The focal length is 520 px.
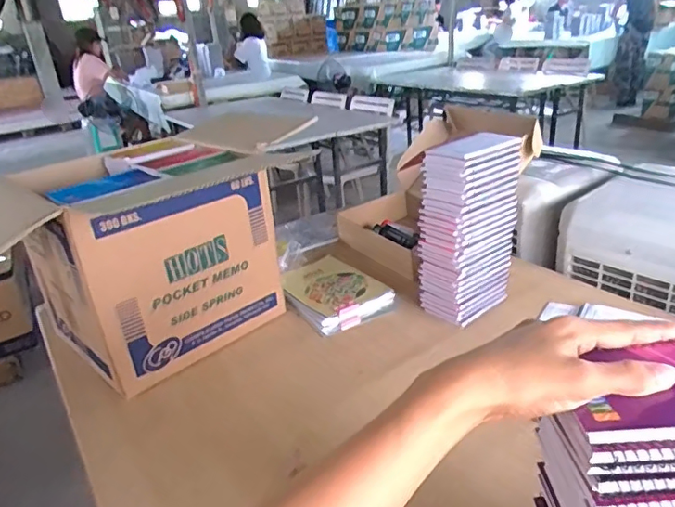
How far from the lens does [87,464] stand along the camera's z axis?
729mm

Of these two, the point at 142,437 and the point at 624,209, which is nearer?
the point at 142,437

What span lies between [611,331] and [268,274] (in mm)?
664

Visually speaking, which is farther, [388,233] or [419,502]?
[388,233]

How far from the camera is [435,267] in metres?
0.88

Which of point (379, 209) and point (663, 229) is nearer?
point (663, 229)

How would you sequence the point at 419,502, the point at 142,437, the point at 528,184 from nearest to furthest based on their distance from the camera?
the point at 419,502
the point at 142,437
the point at 528,184

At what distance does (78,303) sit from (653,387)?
748mm

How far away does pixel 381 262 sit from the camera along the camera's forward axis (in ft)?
4.08

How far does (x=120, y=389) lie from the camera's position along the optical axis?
0.78m

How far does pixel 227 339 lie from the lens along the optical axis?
34.44 inches

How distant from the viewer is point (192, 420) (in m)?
0.81

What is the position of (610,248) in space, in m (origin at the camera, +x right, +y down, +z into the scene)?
(0.504, -0.009, 0.949)

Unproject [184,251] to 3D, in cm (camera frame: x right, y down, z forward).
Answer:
(-22.8, -0.4, 78.1)

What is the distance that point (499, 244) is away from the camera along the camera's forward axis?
878mm

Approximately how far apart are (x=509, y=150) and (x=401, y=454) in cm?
64.5

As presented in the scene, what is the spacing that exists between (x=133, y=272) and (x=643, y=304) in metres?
0.87

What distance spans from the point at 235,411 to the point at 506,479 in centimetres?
43.2

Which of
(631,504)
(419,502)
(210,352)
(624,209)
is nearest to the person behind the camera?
(631,504)

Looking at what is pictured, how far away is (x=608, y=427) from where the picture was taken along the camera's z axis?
10.66 inches

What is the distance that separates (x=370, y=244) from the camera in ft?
4.12

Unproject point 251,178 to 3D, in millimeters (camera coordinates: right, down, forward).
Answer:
(-137, -119, 836)

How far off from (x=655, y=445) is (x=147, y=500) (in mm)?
695
